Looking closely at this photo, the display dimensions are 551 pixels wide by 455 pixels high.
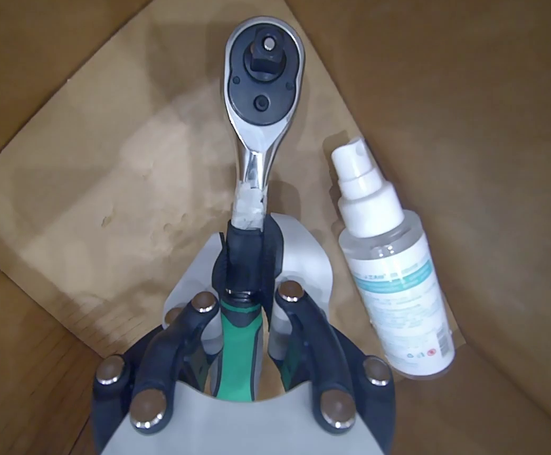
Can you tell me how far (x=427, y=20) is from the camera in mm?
65

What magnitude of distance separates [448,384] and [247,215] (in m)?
0.186

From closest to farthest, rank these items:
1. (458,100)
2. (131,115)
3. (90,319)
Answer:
(458,100), (131,115), (90,319)

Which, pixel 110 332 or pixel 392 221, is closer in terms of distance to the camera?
pixel 392 221

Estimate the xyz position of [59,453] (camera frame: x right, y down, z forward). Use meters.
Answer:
(-0.106, 0.112, 0.109)

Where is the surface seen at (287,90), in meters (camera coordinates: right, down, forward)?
(0.004, -0.047, 0.087)

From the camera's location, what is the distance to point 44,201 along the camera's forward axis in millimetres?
126

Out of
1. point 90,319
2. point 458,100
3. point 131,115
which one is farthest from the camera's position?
point 90,319

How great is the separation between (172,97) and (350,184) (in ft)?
0.317

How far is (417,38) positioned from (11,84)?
0.153 m

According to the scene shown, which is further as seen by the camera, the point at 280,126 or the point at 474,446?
the point at 474,446

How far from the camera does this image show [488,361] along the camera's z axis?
0.173 m

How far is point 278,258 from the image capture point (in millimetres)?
99

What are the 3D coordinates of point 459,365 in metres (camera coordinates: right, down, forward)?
(0.128, 0.097, 0.183)

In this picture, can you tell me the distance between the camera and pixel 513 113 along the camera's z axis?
62 mm

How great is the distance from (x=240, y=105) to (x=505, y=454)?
8.57 inches

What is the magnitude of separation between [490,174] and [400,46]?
0.162 feet

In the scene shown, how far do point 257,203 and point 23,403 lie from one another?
0.490 ft

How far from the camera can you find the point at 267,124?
0.297 ft

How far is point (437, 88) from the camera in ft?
0.256

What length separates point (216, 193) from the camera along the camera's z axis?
13.8 cm

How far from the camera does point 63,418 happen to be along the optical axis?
0.120 m

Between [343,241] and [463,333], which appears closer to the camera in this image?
[343,241]
